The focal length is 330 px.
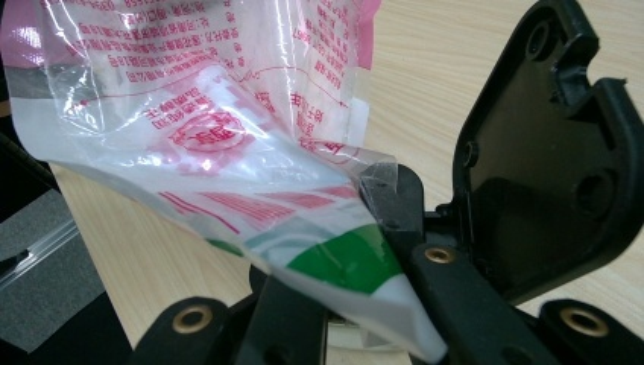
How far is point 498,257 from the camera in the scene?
0.08 metres

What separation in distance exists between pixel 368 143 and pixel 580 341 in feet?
0.76

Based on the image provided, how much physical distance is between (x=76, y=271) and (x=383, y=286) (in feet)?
4.33

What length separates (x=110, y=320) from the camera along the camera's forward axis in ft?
0.98

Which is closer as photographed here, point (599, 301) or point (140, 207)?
point (599, 301)

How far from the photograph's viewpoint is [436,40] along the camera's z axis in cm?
33.9

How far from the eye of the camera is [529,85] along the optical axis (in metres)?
0.09

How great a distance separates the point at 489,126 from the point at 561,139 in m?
0.03

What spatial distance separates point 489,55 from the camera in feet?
1.01

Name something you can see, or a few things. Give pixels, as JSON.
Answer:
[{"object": "bag", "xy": [230, 137]}]

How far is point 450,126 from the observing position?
269 mm

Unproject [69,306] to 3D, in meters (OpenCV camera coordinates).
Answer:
(-0.771, 0.380, 1.001)

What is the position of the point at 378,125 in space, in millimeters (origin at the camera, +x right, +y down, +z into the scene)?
(50, -49, 287)

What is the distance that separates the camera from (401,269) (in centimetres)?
7.4

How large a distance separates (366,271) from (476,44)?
32.7 cm

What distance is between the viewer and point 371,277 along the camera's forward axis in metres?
0.07

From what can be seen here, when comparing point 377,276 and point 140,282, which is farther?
point 140,282

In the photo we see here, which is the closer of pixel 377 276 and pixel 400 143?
pixel 377 276
